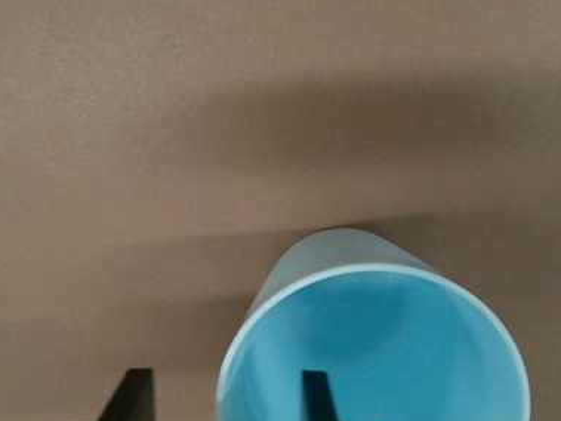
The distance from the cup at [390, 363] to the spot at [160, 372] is 8.9 cm.
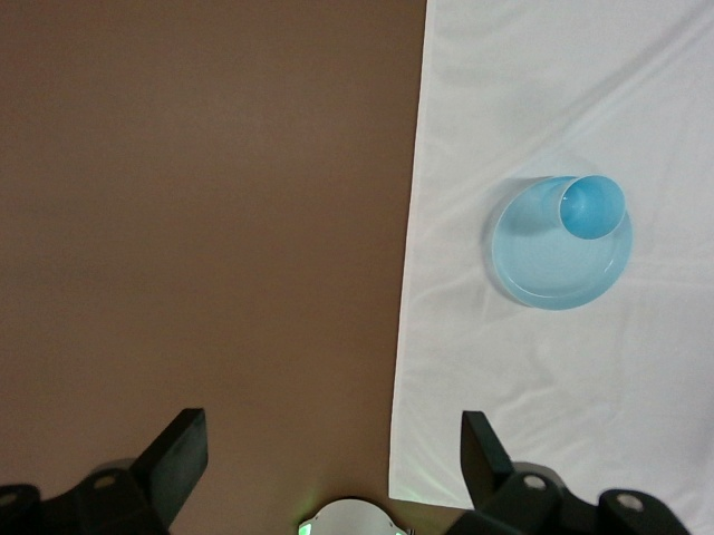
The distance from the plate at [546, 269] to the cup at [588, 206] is 9.9 cm.
